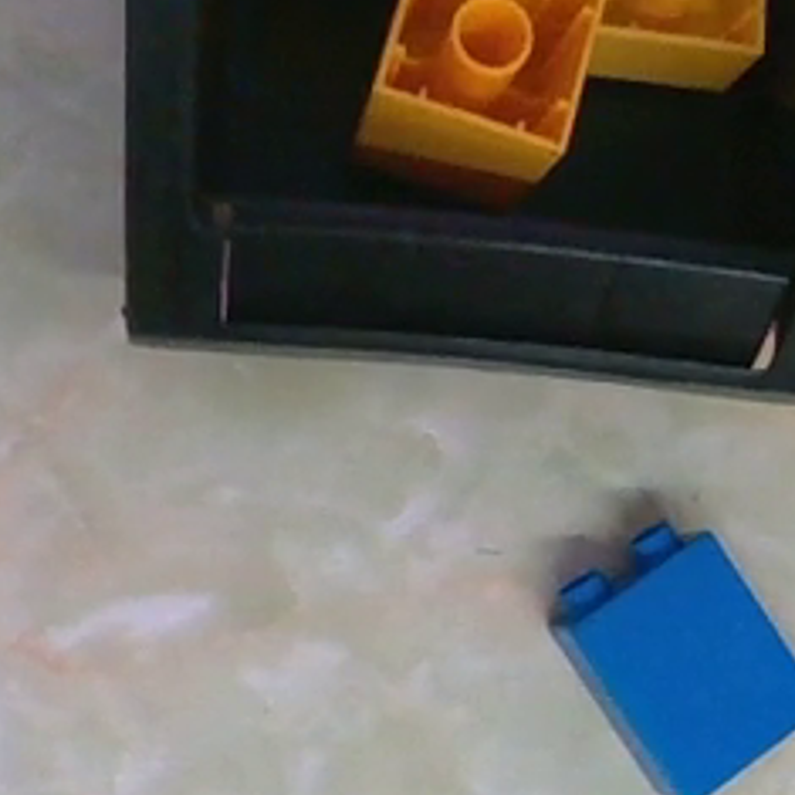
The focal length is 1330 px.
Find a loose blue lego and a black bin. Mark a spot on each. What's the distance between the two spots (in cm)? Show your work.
Loose blue lego: at (685, 668), depth ≈ 23.4 cm
Black bin: at (475, 296), depth ≈ 21.1 cm
Difference in the image plane ≈ 7.4 cm
Depth difference = 23.4 - 21.1 = 2.3 cm
Distance = √(difference in the image plane² + depth difference²) = √(7.4² + 2.3²) = 7.7 cm
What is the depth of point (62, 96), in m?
0.244
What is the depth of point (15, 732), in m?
0.233
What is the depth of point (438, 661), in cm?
24.4
